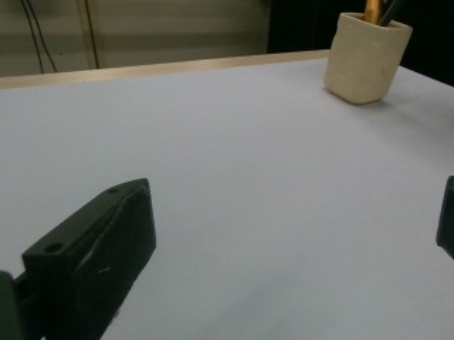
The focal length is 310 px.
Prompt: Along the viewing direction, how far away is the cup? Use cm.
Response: 40.5

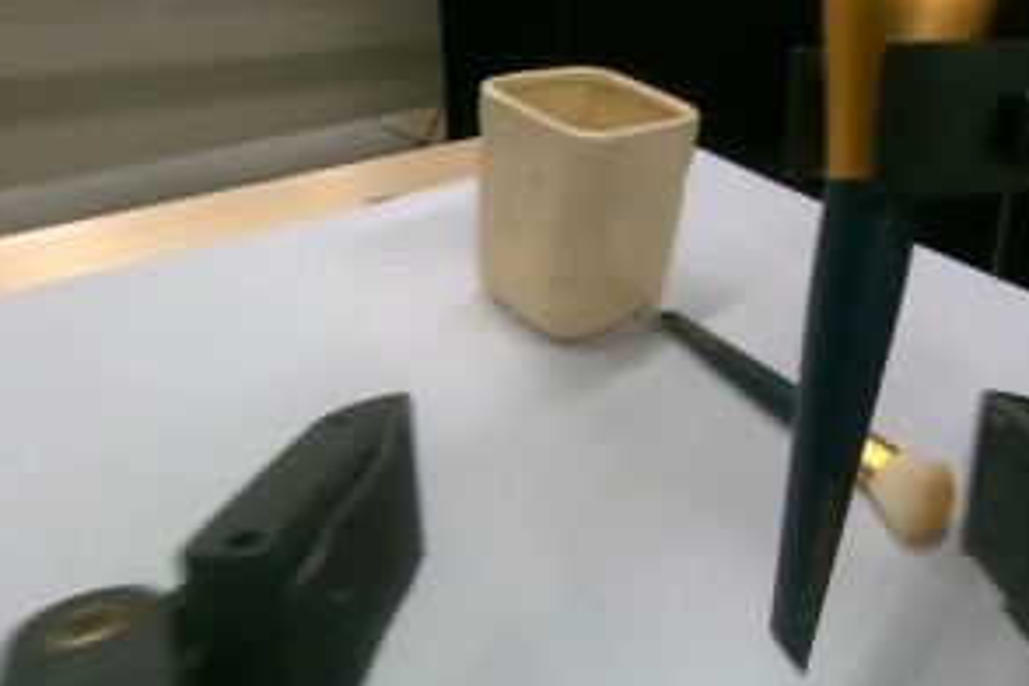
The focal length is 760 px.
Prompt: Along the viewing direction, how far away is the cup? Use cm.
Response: 32.8

